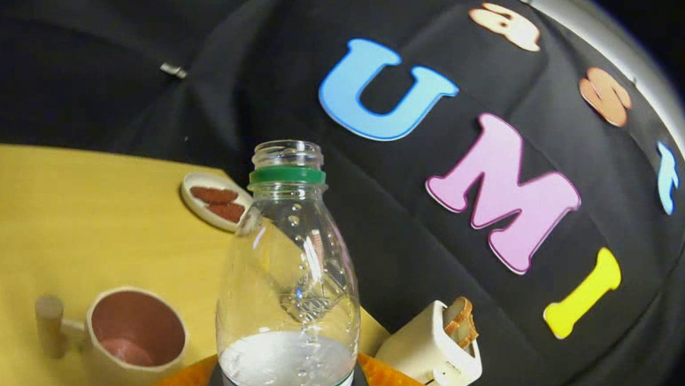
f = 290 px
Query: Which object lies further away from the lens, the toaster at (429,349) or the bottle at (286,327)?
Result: The toaster.
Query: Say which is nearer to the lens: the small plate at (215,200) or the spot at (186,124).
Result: The small plate at (215,200).
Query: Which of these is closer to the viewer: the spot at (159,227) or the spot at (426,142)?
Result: The spot at (159,227).
